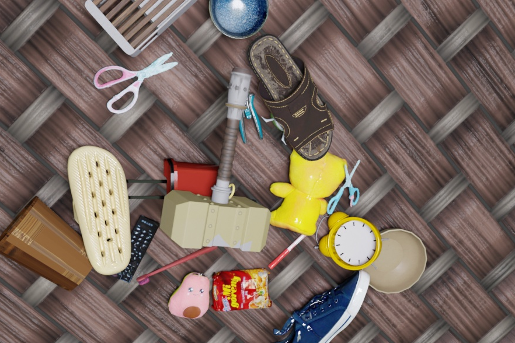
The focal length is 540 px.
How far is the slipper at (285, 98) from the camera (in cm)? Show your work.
Opposite edges: (260, 37), (321, 157)
Physical span across the view ≈ 26.4 cm
Span in the image = sqrt((321 - 260)^2 + (157 - 37)^2) = 135 px
Depth = focal length * physical span / span in the image = 540 * 26.4 / 135 = 105.6 cm
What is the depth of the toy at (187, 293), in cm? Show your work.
Opposite edges: (192, 272), (192, 319)
Physical span across the view ≈ 10.3 cm
Span in the image = 319 - 272 = 47 px
Depth = focal length * physical span / span in the image = 540 * 10.3 / 47 = 118.3 cm
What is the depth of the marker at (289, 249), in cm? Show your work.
Opposite edges: (268, 268), (304, 234)
Physical span across the view ≈ 11.0 cm
Span in the image = sqrt((304 - 268)^2 + (268 - 234)^2) = 50 px
Depth = focal length * physical span / span in the image = 540 * 11.0 / 50 = 118.8 cm
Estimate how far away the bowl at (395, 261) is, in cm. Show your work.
Opposite edges: (395, 228), (395, 293)
Physical span across the view ≈ 14.7 cm
Span in the image = 293 - 228 = 65 px
Depth = focal length * physical span / span in the image = 540 * 14.7 / 65 = 122.1 cm
